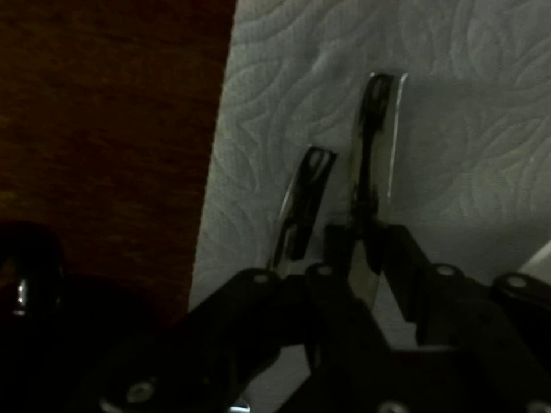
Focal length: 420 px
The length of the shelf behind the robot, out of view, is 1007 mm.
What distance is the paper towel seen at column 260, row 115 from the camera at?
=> ~0.139 metres
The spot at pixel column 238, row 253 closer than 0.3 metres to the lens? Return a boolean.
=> true
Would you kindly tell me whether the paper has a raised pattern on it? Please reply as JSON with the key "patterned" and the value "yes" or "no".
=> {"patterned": "yes"}
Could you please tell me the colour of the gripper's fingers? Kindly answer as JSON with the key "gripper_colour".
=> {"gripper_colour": "black"}
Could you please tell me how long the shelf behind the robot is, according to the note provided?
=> It is 1007 mm long.
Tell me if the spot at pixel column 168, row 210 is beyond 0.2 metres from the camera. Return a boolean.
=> false
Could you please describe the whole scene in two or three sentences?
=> Two slim, shiny, silvery objects that look like utensil handles lie on a white, embossed paper towel. The towel rests on a dark brown wooden surface, and the lighting is dim. Black gripper parts with visible screws reach in from the bottom of the view.
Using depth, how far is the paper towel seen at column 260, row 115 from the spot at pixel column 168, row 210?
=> ~0.047 metres
